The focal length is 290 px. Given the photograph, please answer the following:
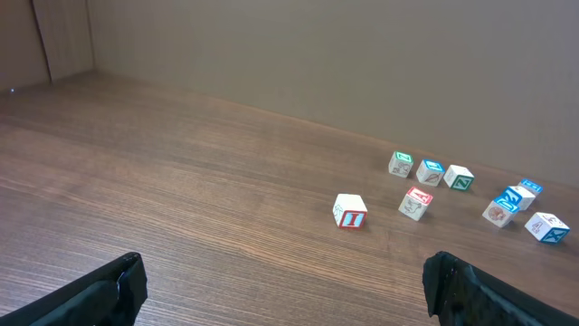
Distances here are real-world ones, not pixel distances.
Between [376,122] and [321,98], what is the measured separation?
4.88 inches

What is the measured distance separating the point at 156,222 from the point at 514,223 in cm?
50.0

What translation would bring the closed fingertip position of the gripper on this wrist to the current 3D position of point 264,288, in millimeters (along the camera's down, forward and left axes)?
(80, 173, 23)

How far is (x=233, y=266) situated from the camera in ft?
0.924

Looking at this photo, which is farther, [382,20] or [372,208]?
[382,20]

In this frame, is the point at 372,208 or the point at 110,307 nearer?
the point at 110,307

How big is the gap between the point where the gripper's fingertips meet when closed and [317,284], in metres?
0.206

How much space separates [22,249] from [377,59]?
560 mm

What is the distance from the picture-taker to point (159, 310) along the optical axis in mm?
234

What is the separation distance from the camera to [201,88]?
2.089ft

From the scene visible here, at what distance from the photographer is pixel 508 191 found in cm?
46.6

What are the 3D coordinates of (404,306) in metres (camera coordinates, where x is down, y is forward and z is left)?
(0.137, 0.280, -0.109)

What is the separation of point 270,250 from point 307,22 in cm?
41.9

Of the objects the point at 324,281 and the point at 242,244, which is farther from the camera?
the point at 242,244

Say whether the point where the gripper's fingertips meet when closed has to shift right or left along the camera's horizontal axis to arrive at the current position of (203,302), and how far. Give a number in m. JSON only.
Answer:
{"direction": "left", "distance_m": 0.073}

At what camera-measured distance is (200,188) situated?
0.372 meters

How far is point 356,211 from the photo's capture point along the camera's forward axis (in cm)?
34.9

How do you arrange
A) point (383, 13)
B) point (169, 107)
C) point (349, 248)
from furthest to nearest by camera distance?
point (169, 107)
point (383, 13)
point (349, 248)

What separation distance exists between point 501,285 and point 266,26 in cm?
56.8

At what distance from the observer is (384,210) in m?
0.406

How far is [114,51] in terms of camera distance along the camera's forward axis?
0.631 meters

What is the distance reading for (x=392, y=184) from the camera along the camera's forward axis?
47.0 cm

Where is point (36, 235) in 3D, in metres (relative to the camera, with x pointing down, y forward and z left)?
(0.067, 0.272, 0.238)

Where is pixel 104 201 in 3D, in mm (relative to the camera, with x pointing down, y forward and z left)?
(42, 323, 207)

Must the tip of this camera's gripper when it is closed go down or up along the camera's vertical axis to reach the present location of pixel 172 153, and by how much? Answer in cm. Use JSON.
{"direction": "up", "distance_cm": 4.9}

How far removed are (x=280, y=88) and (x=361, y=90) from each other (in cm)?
16.2

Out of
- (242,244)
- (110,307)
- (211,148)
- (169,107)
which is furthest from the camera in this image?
(169,107)
